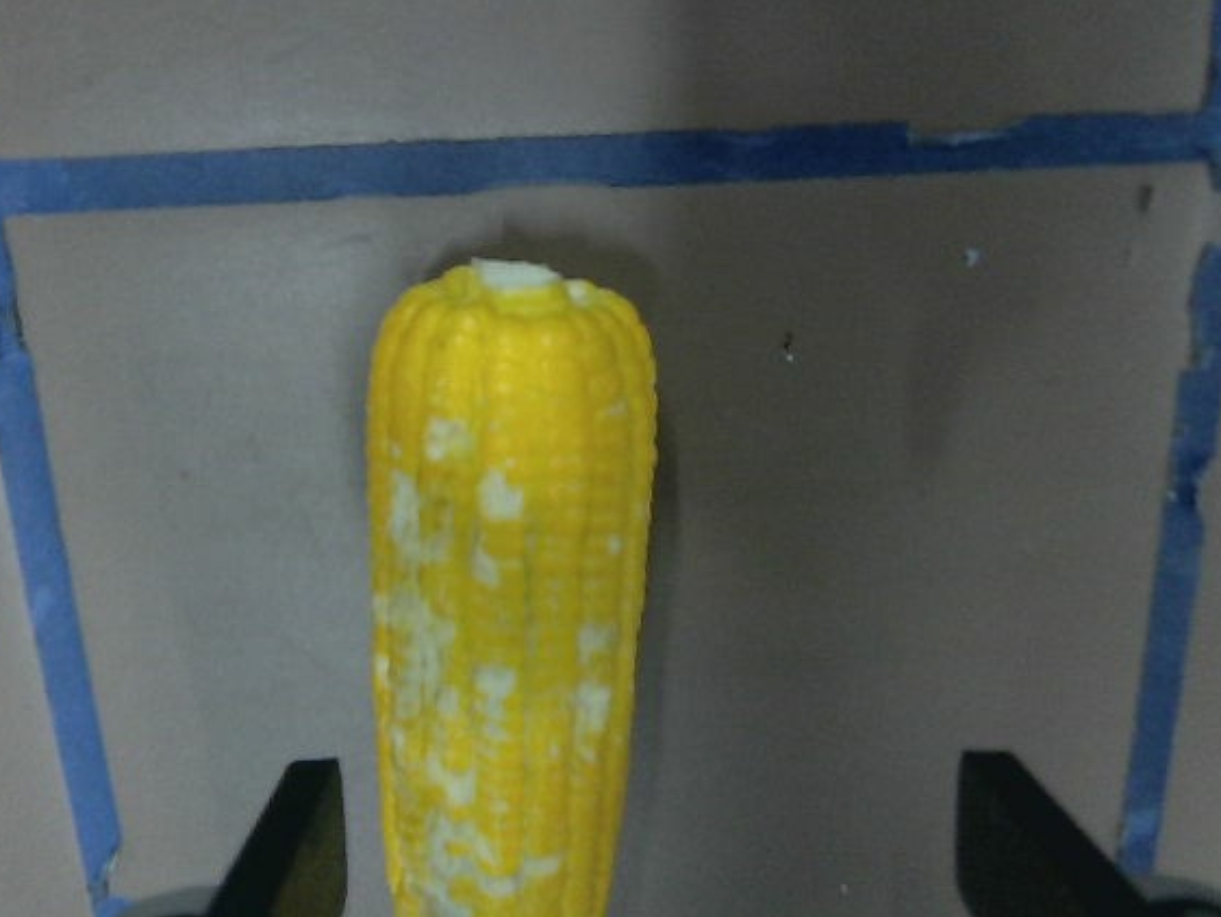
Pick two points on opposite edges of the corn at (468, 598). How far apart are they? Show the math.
Actual span ≈ 4.6 cm
Edges: (374, 598), (642, 598)
Span in pixels = 642 − 374 = 268 px
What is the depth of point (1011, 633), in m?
0.218
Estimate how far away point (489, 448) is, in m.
0.155
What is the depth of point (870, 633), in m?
0.218
